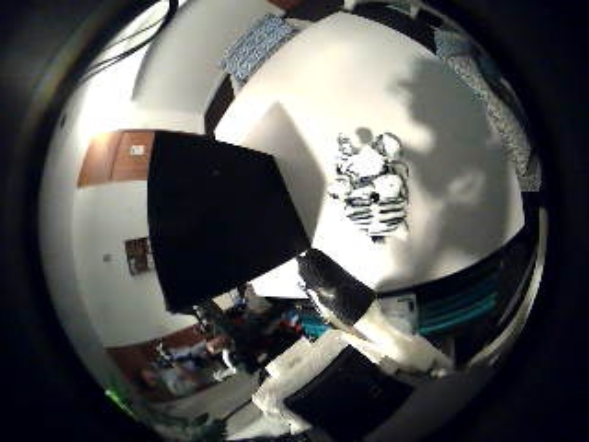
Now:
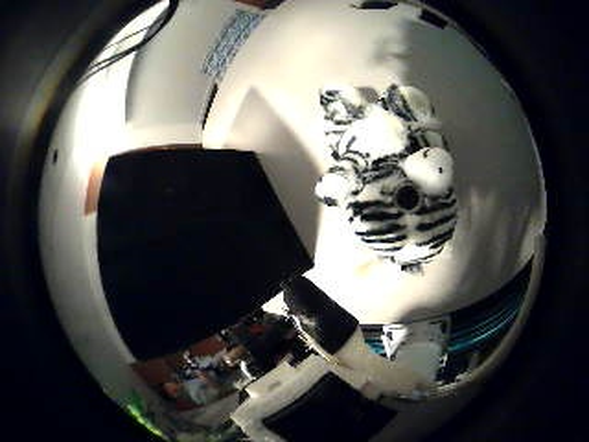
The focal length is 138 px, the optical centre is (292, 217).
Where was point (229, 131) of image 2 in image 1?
[249, 134]
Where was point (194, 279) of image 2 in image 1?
[233, 239]
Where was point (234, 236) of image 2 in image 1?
[261, 215]
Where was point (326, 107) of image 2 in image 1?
[340, 144]
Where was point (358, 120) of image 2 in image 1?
[355, 153]
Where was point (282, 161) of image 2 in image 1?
[296, 166]
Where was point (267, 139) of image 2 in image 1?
[285, 147]
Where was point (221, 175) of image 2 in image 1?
[251, 169]
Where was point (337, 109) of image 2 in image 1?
[346, 146]
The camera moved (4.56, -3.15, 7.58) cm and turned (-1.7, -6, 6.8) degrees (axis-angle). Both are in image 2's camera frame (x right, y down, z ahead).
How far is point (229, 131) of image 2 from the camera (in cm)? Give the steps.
Match in image 1: (249, 134)
Lens distortion: too large to triangulate
Depth ~ 35.0 cm
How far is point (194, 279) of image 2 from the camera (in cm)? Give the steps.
Match in image 1: (233, 239)
Lens distortion: too large to triangulate
Depth ~ 12.2 cm
